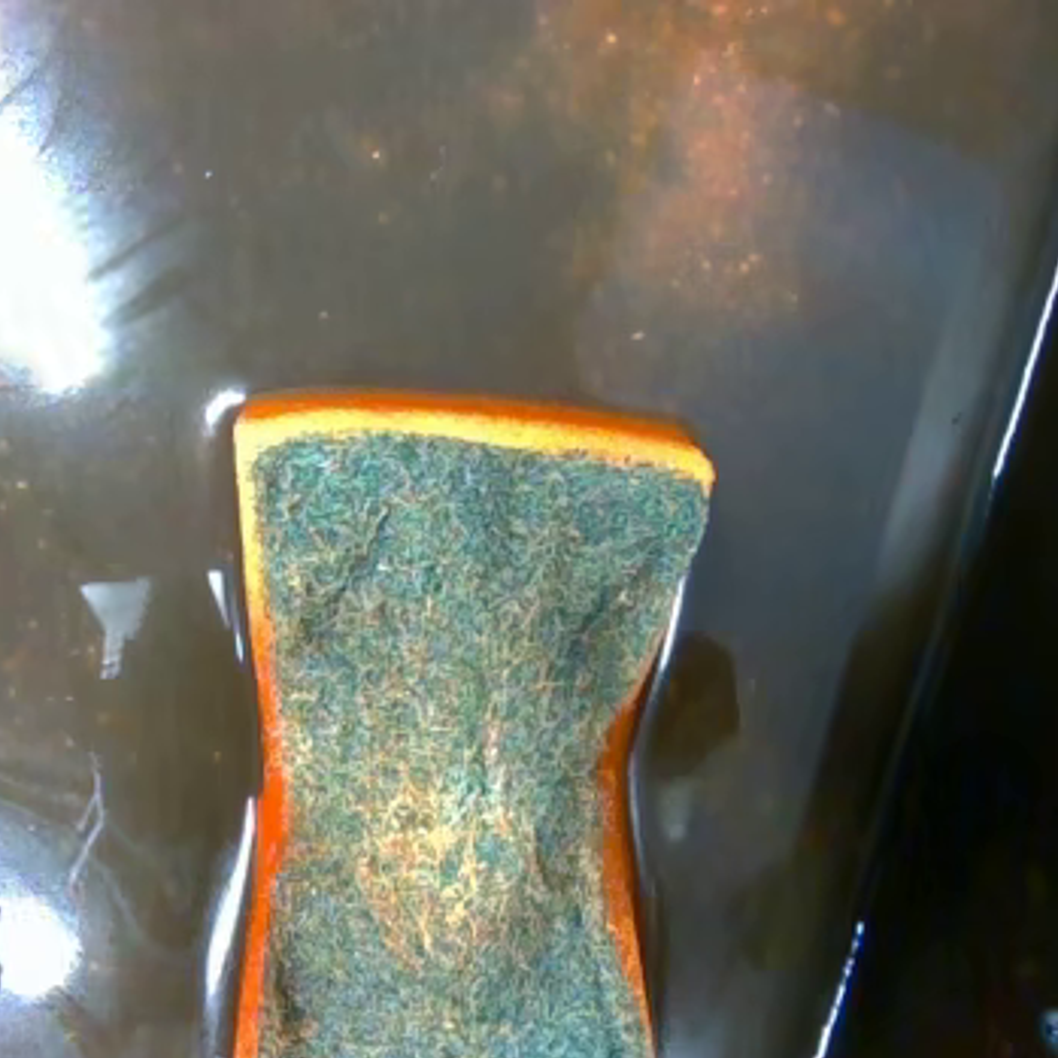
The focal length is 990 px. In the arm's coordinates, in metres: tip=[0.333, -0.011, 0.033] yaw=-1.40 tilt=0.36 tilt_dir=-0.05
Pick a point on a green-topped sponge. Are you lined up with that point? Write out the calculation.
Green-topped sponge: pixel (453, 756)
Where the gripper would land: (463, 815)
Error right in the image ~ -0.001 m
Error up in the image ~ 0.007 m
Image right, in the arm's axes = (cos(yaw), sin(yaw)) = (cos(-1.40), sin(-1.40)) = (0.170, -0.985)
Image up, in the arm's axes = (-sin(yaw), cos(yaw)) = (0.985, 0.170)
Move = error right * image right + error up * image up = -0.001 * (0.170, -0.985) + 0.007 * (0.985, 0.170) = (0.007, 0.002) m
New position = tip + move = (0.333, -0.011) + (0.007, 0.002) = (0.340, -0.009) m
Length of the move = sqrt(0.007**2 + 0.002**2) = 0.007 m
Lined up (within 0.02 m)? 0.007 < 0.02, so yes
